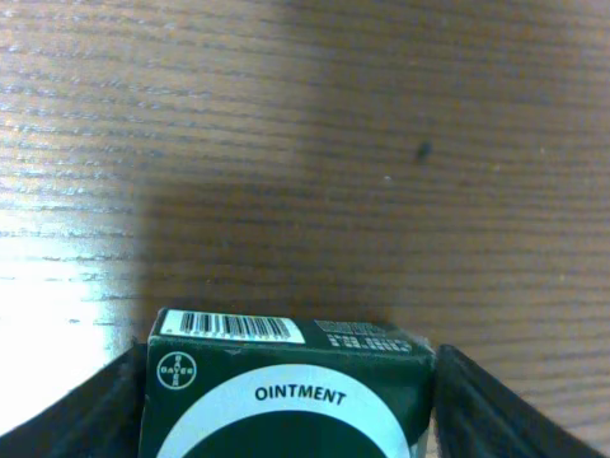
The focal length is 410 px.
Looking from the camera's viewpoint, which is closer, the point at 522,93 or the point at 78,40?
the point at 78,40

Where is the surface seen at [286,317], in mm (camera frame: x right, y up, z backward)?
(-5, -24, -110)

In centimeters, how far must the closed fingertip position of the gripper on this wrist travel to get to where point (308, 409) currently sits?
1.6

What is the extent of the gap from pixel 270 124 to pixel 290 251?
33 millimetres

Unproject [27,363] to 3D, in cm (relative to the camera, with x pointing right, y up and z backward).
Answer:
(-6.7, -3.3, -9.7)

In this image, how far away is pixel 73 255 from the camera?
98 mm

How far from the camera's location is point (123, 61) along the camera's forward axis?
0.321ft

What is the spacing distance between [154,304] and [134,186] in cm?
3.0

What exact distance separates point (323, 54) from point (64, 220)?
0.077 m

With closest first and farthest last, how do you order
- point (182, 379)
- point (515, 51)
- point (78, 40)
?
1. point (182, 379)
2. point (78, 40)
3. point (515, 51)

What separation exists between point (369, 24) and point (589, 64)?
0.229ft

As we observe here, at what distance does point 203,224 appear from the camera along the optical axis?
104 millimetres

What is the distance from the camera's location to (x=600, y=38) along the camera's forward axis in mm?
125

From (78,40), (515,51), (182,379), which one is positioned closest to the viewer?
(182,379)

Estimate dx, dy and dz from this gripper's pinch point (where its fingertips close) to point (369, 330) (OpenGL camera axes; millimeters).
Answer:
(19, 9, -10)

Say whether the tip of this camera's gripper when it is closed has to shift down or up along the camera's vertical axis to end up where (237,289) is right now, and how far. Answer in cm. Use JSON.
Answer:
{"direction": "up", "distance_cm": 1.9}

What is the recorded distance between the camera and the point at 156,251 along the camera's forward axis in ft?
0.335

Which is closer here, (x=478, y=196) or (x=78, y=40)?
(x=78, y=40)

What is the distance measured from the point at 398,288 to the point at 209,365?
6.0cm

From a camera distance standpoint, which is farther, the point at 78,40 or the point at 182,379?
the point at 78,40

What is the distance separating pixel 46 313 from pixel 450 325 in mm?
108

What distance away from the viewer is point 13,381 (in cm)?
9.7

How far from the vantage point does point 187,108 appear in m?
0.102

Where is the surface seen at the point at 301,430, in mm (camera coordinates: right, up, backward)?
(-1, -39, -79)

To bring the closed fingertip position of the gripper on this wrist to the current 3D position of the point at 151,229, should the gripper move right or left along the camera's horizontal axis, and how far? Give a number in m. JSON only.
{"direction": "left", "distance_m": 0.035}

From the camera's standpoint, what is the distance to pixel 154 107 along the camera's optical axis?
100 mm

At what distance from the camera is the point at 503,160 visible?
121mm
